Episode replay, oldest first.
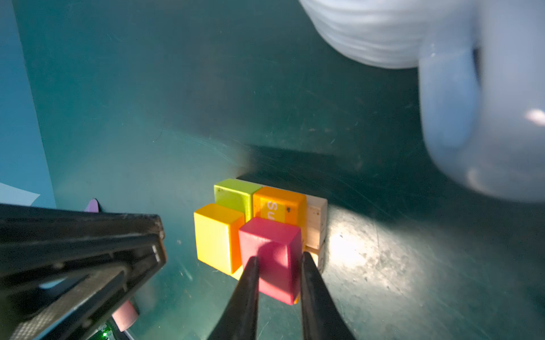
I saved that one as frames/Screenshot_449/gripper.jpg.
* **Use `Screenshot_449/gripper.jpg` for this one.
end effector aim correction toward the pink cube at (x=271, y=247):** left: 0.0 cm and up: 1.4 cm
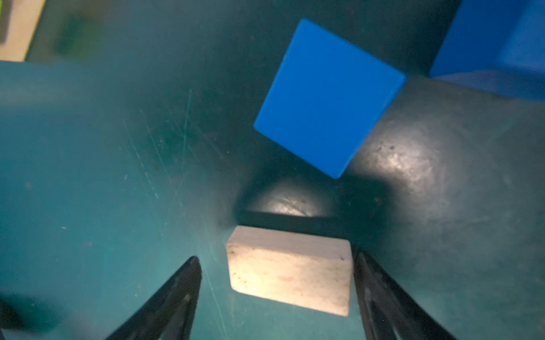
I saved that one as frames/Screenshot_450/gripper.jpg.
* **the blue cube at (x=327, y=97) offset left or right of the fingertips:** right: 1.5 cm
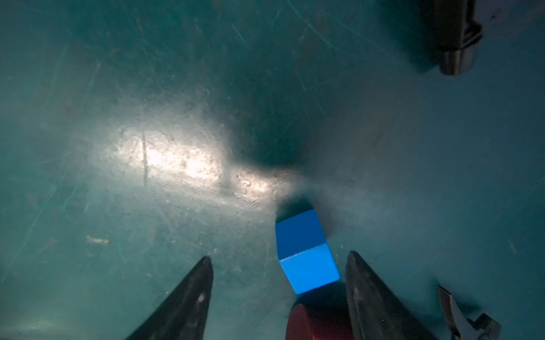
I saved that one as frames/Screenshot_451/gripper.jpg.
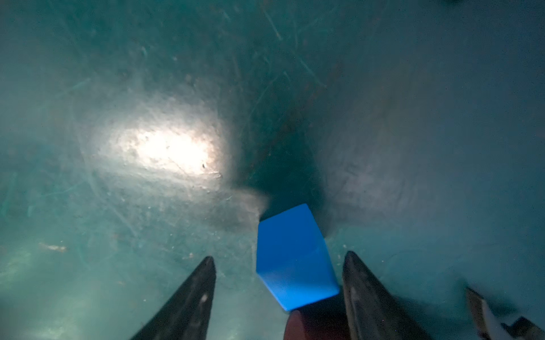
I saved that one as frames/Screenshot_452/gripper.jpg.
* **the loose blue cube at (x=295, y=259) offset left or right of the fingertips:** right: 1.0 cm
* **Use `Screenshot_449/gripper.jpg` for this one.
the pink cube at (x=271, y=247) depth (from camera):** 8.7 cm
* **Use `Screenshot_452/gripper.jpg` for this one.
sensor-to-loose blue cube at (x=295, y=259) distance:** 8.1 cm
